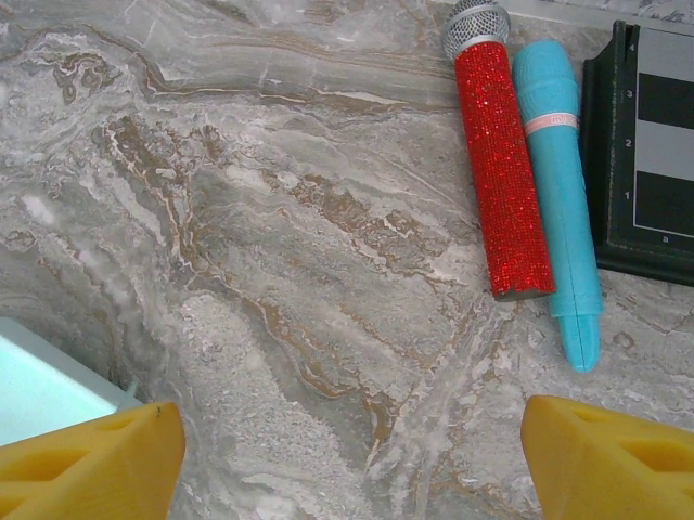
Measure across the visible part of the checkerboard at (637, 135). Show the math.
Real size ≈ 18.2 cm
Edges: (637, 26), (637, 273)
Apparent size = 273 − 26 = 247 px
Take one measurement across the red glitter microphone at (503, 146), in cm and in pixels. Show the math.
Real size ≈ 3.9 cm
Edges: (468, 152), (526, 143)
Apparent size = √((526 − 468)² + (152 − 143)²) = 59 px
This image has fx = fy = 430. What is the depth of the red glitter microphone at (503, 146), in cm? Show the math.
Depth = focal length × real size / apparent size = 430 × 3.9 / 59 = 28.4 cm
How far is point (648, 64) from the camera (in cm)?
30.3
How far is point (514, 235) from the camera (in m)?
0.276
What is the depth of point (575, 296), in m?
0.270
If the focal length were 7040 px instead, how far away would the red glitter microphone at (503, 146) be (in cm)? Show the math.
Depth = focal length × real size / apparent size = 7040 × 3.9 / 59 = 465.4 cm
